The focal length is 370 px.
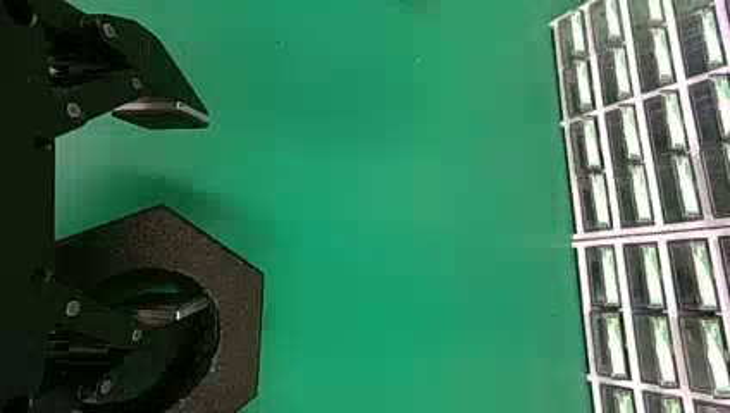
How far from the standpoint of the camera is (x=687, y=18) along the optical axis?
40.3 cm

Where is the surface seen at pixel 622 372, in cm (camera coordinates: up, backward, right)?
(-17.4, -39.2, 27.2)

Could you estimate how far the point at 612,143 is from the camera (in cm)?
43.0

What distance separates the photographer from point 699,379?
0.349 m

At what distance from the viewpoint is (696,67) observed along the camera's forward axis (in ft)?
1.263

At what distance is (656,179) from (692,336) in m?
0.159

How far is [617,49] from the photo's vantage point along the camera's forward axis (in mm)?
446

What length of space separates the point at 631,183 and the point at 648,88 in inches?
4.29

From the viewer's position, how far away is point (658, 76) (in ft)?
1.336

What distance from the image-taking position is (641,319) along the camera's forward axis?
1.268 ft

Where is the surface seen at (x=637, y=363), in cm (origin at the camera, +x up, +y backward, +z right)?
(-16.1, -38.4, 28.3)

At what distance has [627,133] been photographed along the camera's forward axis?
418mm

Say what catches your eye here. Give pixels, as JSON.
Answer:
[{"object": "black hexagonal nut", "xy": [236, 331]}]
